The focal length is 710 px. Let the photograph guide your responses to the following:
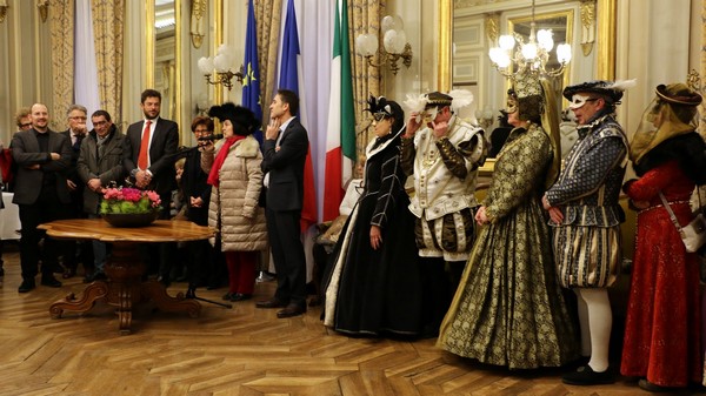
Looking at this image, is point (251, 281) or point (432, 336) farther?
point (251, 281)

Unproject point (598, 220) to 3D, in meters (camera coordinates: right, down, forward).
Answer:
(1.14, 0.10, 3.28)

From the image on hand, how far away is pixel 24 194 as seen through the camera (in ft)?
18.2

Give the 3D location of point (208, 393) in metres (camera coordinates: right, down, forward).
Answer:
(-0.65, 0.88, 3.18)

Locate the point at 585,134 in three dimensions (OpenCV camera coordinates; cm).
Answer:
(111, -30, 338)

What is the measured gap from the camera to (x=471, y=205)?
3896 mm

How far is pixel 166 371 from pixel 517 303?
5.77ft

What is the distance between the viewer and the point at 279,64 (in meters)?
6.29

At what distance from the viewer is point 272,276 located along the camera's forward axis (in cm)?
629

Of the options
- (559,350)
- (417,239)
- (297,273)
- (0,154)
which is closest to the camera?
(559,350)

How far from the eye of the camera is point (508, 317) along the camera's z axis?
136 inches

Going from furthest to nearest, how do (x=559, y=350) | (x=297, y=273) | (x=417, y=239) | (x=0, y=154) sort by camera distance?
(x=0, y=154) → (x=297, y=273) → (x=417, y=239) → (x=559, y=350)

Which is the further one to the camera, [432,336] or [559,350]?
[432,336]

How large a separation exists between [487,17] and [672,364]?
2.77 m

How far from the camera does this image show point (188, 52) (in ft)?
24.9

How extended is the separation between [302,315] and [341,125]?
1664 millimetres

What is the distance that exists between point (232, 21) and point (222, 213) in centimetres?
272

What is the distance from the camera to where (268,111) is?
643cm

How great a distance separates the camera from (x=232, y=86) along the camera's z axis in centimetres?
674

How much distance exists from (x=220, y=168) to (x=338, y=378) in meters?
2.20

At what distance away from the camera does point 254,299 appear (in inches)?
209

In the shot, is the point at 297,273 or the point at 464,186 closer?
the point at 464,186

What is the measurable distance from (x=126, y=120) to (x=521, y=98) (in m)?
6.07
